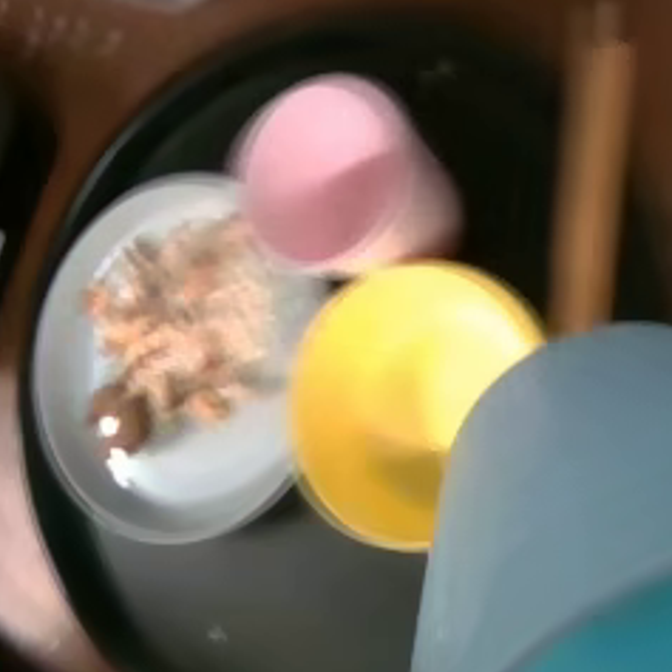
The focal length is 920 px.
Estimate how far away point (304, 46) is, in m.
0.47
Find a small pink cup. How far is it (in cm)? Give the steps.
Location: (338, 171)
Edge pixels: (309, 80), (374, 267)
Span in pixels = √((374 − 309)² + (267 − 80)²) = 198 px
Actual span ≈ 8.2 cm
Depth = focal length × actual span / span in pixels = 920 × 8.2 / 198 = 38.1 cm
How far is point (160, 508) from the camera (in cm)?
48.9
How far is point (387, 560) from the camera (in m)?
0.43
